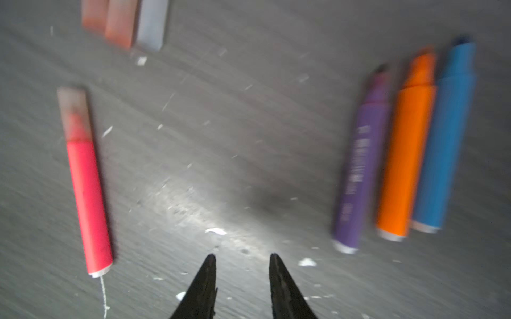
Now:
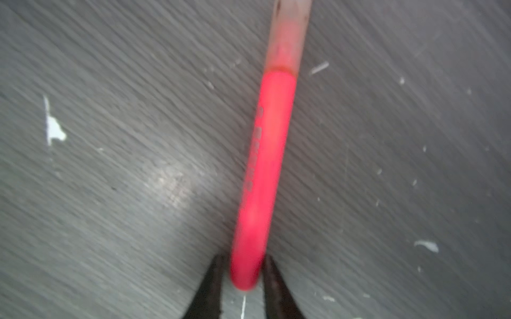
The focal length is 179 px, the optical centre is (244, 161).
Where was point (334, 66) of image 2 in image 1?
[116, 128]
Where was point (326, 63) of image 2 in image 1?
[111, 127]
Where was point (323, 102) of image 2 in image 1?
[115, 150]
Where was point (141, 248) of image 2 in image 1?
[36, 258]
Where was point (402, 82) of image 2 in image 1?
[159, 127]
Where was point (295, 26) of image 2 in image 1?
[69, 119]
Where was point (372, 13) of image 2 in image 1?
[128, 92]
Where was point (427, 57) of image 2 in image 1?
[171, 108]
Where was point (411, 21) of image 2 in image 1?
[153, 90]
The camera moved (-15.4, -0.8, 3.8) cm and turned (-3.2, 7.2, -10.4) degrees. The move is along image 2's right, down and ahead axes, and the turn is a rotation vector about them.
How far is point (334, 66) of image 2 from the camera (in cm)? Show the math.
Match in image 1: (116, 128)
Lens distortion: small, but non-square pixels can throw off triangulation
Depth by eye ≈ 8.6 cm
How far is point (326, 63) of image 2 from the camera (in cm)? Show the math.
Match in image 1: (111, 127)
Lens distortion: small, but non-square pixels can throw off triangulation
Depth by eye ≈ 8.6 cm
